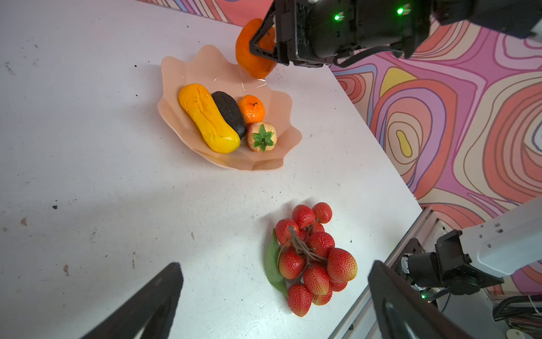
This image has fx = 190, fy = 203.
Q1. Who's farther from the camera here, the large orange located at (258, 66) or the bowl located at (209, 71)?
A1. It would be the bowl.

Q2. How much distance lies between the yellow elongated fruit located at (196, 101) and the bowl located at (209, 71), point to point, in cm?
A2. 10.4 centimetres

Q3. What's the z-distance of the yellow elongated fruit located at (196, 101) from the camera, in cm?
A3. It's about 29.1 centimetres away.

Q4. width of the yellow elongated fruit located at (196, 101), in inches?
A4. Roughly 1.6 inches.

